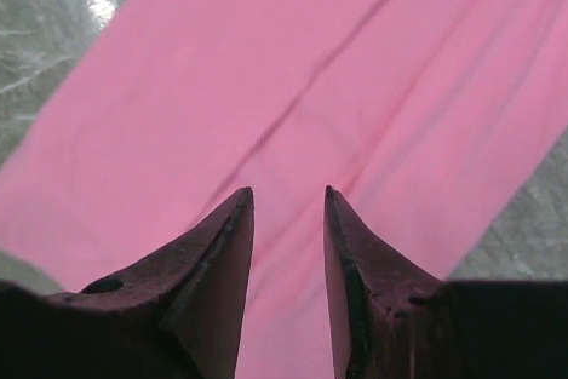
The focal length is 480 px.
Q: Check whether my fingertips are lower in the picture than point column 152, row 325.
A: No.
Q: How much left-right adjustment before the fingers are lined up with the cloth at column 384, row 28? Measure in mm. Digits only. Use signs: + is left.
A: -51
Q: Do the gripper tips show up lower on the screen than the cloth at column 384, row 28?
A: Yes.
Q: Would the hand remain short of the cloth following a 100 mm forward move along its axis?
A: Yes.
